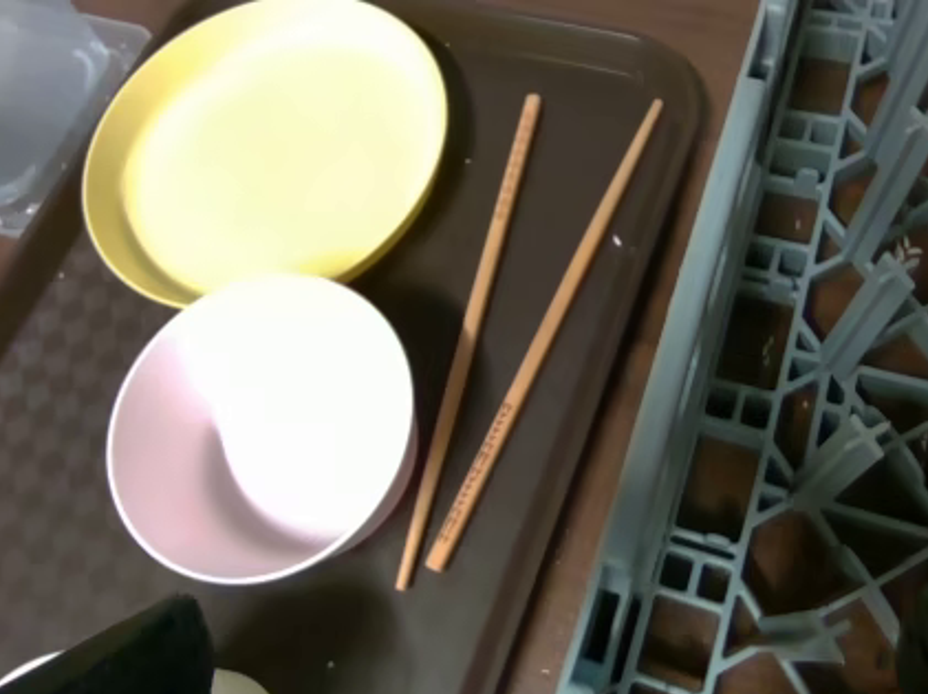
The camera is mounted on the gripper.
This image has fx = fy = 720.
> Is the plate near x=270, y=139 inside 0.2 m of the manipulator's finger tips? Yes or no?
No.
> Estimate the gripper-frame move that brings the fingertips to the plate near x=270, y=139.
0.142 m to the left / 0.037 m up / 0.318 m forward.
